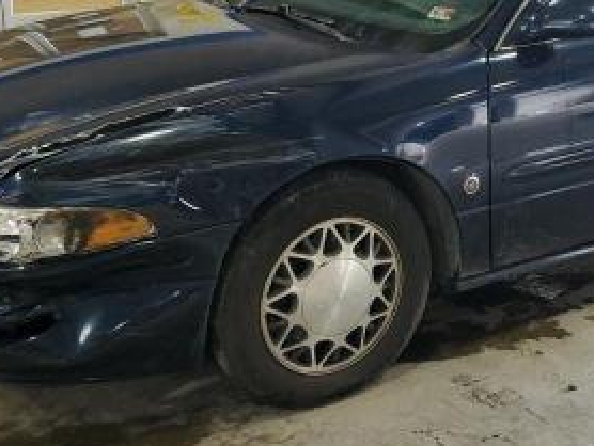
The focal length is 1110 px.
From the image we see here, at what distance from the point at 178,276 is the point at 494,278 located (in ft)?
3.67

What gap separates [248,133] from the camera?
313cm

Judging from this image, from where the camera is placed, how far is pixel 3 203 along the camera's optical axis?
298cm

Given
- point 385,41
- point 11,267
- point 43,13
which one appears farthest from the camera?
point 43,13

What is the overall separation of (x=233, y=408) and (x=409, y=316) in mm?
599

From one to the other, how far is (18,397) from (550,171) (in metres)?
1.82

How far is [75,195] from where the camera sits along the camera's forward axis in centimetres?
298

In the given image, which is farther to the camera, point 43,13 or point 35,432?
point 43,13

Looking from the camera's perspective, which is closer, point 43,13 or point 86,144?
point 86,144

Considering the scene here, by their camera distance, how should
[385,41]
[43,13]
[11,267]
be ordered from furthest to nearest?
[43,13] → [385,41] → [11,267]

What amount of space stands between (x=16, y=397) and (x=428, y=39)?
170 centimetres

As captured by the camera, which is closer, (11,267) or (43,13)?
(11,267)

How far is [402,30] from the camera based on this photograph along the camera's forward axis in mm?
3595

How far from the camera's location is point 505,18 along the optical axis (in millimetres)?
3472

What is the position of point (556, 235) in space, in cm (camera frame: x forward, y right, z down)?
(370, 87, 5)

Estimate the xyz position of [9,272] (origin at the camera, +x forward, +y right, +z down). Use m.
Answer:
(2.98, -0.72, 0.12)

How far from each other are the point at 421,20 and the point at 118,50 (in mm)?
984

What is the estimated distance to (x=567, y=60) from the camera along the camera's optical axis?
11.6ft

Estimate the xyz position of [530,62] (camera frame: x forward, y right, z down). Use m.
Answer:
(3.48, 0.75, -0.51)

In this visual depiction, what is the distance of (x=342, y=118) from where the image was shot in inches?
127

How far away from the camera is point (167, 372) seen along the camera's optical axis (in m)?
3.20

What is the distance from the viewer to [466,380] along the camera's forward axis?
3.58m

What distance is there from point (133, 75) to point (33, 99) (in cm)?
29
